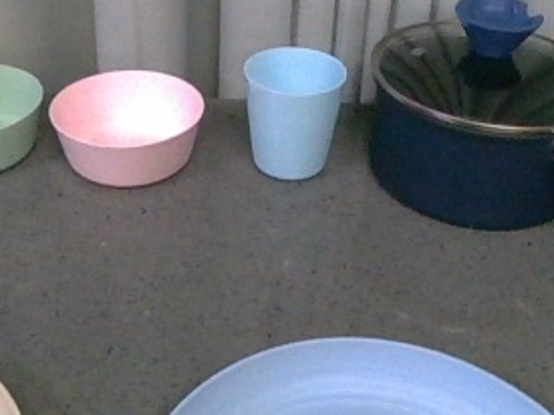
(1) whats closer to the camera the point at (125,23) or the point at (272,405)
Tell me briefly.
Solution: Should be the point at (272,405).
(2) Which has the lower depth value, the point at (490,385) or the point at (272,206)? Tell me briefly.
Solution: The point at (490,385) is in front.
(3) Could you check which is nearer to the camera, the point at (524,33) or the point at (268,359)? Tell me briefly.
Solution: The point at (268,359) sits closer.
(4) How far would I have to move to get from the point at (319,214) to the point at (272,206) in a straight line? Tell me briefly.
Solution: Around 3.3 cm, point to point.
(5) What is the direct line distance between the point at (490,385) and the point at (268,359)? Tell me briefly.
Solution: 11.3 cm
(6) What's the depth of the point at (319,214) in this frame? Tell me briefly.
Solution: Somewhere near 57.6 cm.
